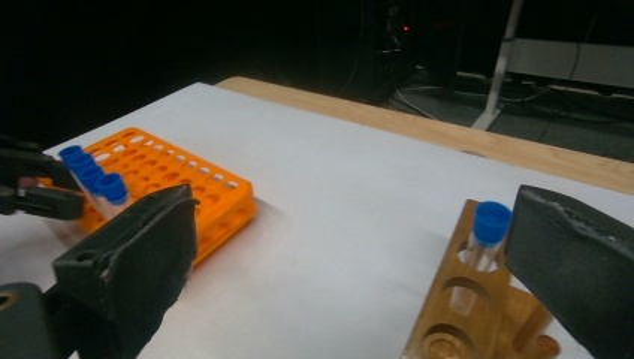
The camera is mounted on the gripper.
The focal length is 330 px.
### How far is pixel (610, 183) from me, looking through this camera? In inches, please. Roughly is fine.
14 inches

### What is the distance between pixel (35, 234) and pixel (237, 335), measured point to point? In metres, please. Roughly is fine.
0.28 metres

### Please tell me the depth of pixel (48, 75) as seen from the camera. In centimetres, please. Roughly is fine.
91 centimetres

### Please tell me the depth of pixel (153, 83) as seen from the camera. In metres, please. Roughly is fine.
1.20 metres

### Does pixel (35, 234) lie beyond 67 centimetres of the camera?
No

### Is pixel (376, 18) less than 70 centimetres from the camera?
No

